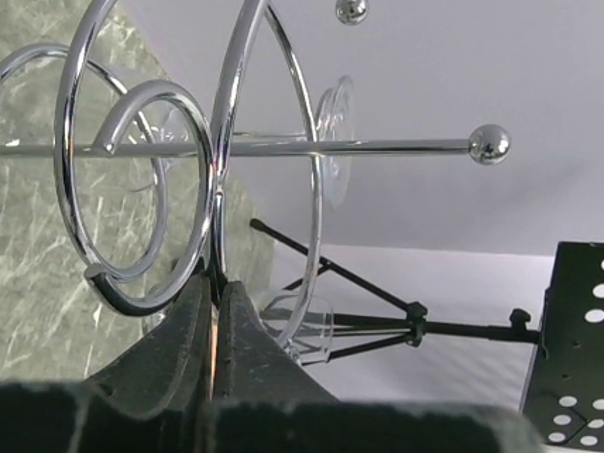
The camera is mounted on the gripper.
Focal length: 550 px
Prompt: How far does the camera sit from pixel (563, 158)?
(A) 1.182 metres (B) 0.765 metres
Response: B

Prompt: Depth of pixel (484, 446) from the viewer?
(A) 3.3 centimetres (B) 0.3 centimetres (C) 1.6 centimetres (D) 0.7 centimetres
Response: A

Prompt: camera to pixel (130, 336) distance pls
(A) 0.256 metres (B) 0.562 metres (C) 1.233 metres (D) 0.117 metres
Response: B

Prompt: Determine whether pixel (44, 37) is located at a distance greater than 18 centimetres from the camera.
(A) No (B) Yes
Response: B

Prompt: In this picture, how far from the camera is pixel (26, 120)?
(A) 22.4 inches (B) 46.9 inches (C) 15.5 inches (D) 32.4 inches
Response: C

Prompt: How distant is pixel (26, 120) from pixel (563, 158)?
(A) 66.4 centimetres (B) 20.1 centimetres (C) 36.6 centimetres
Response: A

